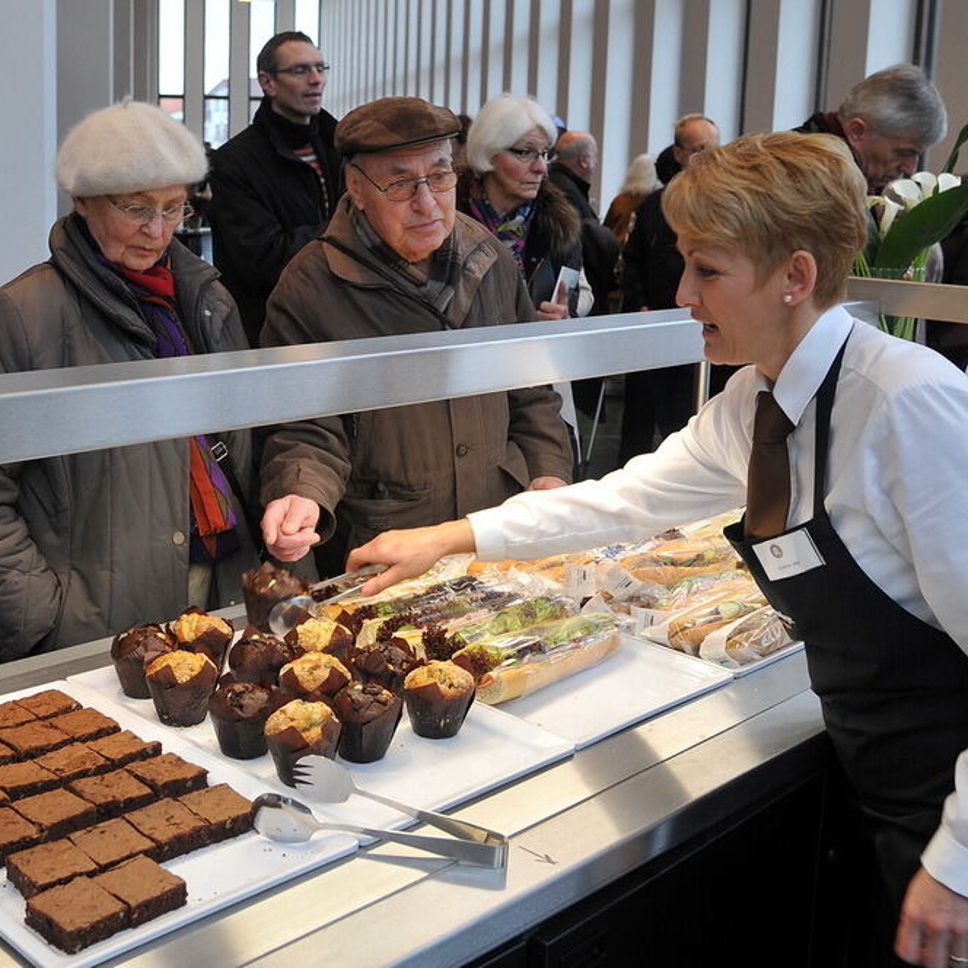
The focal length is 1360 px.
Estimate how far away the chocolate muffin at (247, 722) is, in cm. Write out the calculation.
Opposite edges: (209, 701), (288, 701)
True size ≈ 9.5 cm
Apparent size = 288 - 209 = 79 px
Distance from the camera = focal length · true size / apparent size = 1360 · 9.5 / 79 = 163.5 cm
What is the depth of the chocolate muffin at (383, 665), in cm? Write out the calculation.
Opposite edges: (356, 648), (402, 686)
True size ≈ 8.0 cm
Apparent size = √((402 - 356)² + (686 - 648)²) = 60 px
Distance from the camera = focal length · true size / apparent size = 1360 · 8.0 / 60 = 181.3 cm
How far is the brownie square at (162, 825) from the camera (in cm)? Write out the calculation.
Opposite edges: (124, 814), (211, 841)
True size ≈ 9.5 cm
Apparent size = √((211 - 124)² + (841 - 814)²) = 91 px
Distance from the camera = focal length · true size / apparent size = 1360 · 9.5 / 91 = 142.0 cm
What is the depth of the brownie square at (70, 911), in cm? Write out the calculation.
Opposite edges: (36, 933), (115, 897)
True size ≈ 8.1 cm
Apparent size = √((115 - 36)² + (933 - 897)²) = 87 px
Distance from the camera = focal length · true size / apparent size = 1360 · 8.1 / 87 = 126.6 cm
